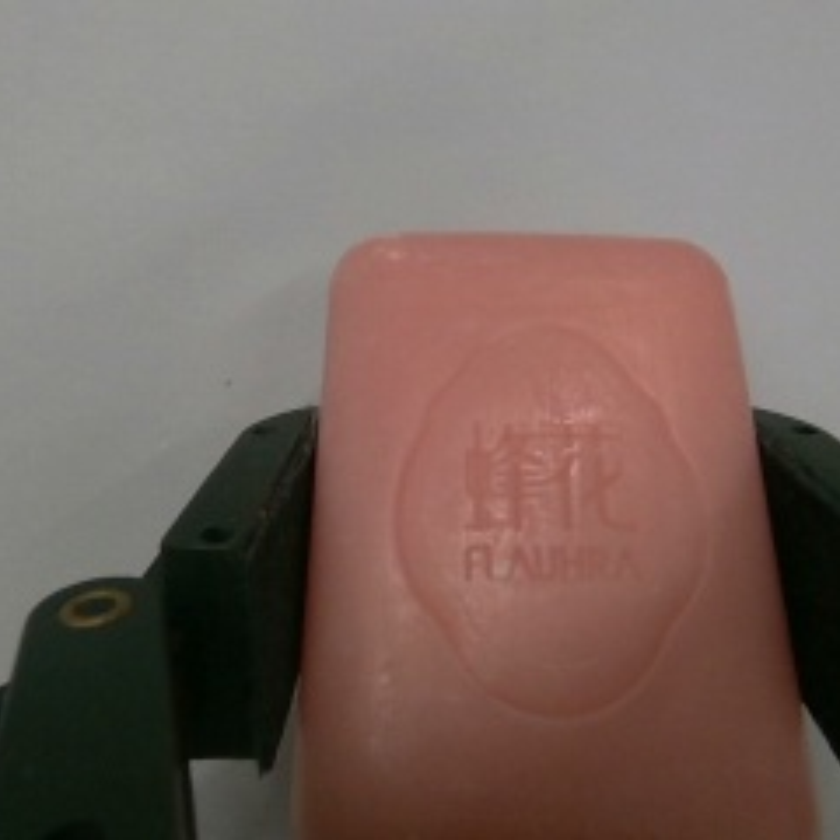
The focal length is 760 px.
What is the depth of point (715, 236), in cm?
13.0
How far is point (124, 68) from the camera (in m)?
0.14
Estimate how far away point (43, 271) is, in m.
0.12
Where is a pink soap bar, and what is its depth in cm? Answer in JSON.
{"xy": [551, 694], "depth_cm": 7.4}
